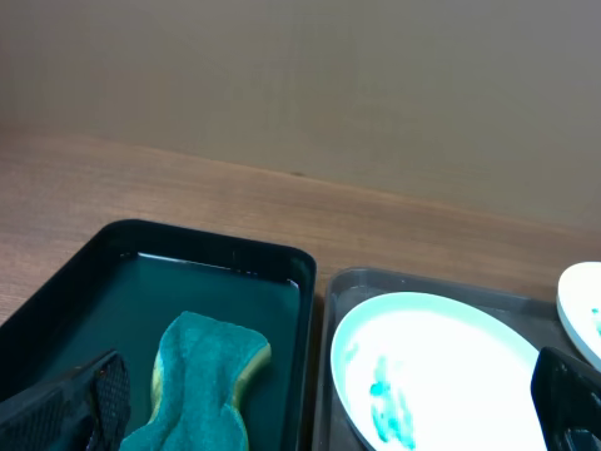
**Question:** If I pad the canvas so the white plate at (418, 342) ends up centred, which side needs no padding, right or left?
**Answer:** Left.

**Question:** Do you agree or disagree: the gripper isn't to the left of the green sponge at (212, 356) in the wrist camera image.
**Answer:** Agree.

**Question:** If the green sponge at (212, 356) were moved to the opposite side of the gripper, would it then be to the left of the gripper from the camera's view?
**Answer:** No.

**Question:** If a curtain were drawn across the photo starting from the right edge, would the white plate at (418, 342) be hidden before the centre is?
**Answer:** Yes.

